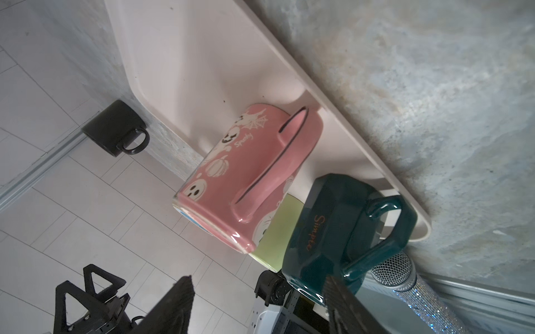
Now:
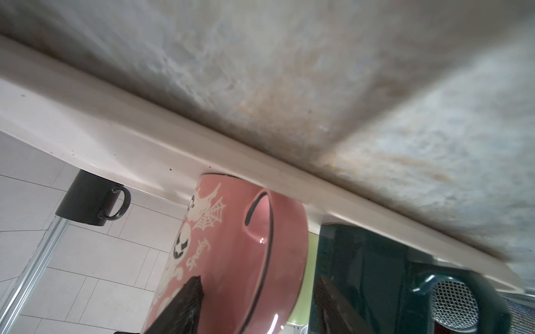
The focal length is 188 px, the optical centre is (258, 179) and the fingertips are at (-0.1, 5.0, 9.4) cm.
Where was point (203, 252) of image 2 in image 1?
[248, 139]
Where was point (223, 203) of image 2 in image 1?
[266, 118]
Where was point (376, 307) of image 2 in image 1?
[344, 218]
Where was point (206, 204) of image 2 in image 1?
[254, 117]
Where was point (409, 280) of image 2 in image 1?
[366, 209]
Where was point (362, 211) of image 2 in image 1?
[353, 144]
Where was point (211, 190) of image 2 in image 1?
[259, 111]
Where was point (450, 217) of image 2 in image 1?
[397, 155]
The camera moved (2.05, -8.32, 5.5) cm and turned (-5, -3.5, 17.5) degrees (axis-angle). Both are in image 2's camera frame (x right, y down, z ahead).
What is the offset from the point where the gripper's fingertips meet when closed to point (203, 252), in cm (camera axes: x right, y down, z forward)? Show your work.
Same point in image 1: (248, 139)
Lens distortion: small
With the camera's turn undone = (248, 139) rotated by (5, 3.5, -17.5) degrees = (245, 125)
Disparity in y = 125 - 252 = -127 px
Pixels from centre = 125 - 179 = -54 px
Depth = (focal length × move down - pixels from centre × move ahead) / disparity = (188 × (-8.32) - (-54) × 5.5) / (-127) = (-1564.16 - (-297)) / (-127) = -1267.16 / (-127) = 10.0 cm
Right of the camera ≈ -2.8 cm
Down from the camera ≈ 3.6 cm
Offset = (right, down, depth) - fingertips = (-2.8, 3.6, 10.0) - (-0.1, 5.0, 9.4) = (-2.7, -1.4, 0.6) cm
Would the fingertips close on that exact spot? maybe
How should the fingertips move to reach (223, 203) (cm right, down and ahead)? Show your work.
Same point in image 1: (266, 118)
Lens distortion: small
With the camera's turn undone = (266, 118) rotated by (5, 3.5, -17.5) degrees = (256, 98)
Disparity in y = 98 - 203 = -105 px
Pixels from centre = 98 - 179 = -81 px
Depth = (focal length × move down - pixels from centre × move ahead) / disparity = (188 × (-8.32) - (-81) × 5.5) / (-105) = (-1564.16 - (-445.5)) / (-105) = -1118.66 / (-105) = 10.7 cm
Right of the camera = (x - centre x) × depth / focal length = (223 - 258) × 10.7 / 188 = -2.0 cm
Down from the camera = (y - centre y) × depth / focal length = (203 - 179) × 10.7 / 188 = 1.4 cm
Offset = (right, down, depth) - fingertips = (-2.0, 1.4, 10.7) - (-0.1, 5.0, 9.4) = (-1.9, -3.6, 1.3) cm
Would the fingertips close on that exact spot? no
